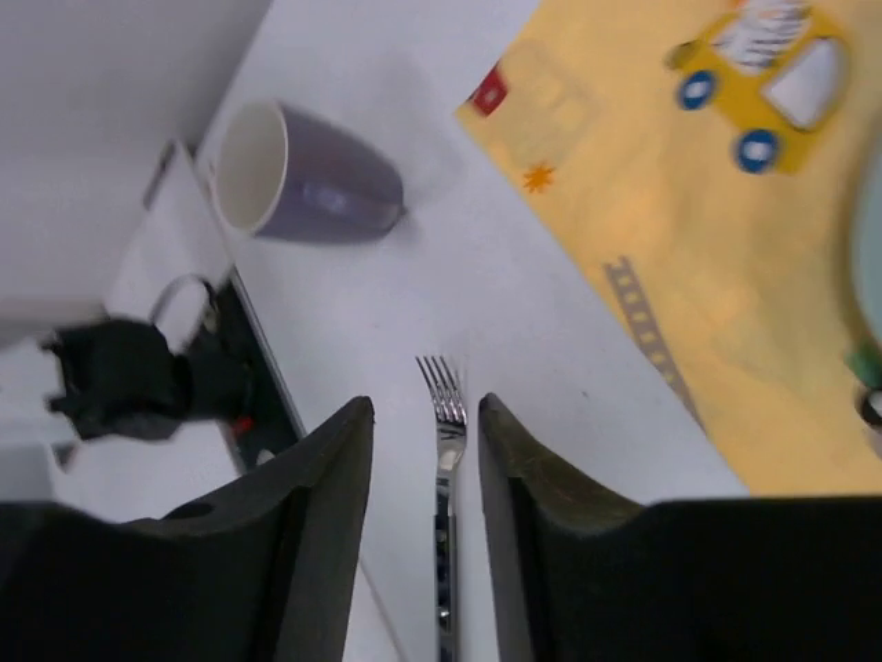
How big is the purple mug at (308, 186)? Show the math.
Physical size ≈ 11.8 cm
Opposite edges: (221, 150), (394, 222)
Size in pixels = √((394 - 221)² + (222 - 150)²) = 187 px
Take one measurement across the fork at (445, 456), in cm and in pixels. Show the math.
Physical size ≈ 16.2 cm
Opposite edges: (439, 357), (457, 618)
Size in pixels = √((457 - 439)² + (618 - 357)²) = 262 px
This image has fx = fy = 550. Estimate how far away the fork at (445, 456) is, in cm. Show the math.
Depth = focal length × physical size / size in pixels = 550 × 16.2 / 262 = 34.0 cm
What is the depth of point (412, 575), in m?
0.364
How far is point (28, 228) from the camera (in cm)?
59.7
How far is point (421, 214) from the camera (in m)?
0.368
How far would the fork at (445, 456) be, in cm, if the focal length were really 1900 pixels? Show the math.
Depth = focal length × physical size / size in pixels = 1900 × 16.2 / 262 = 117.5 cm
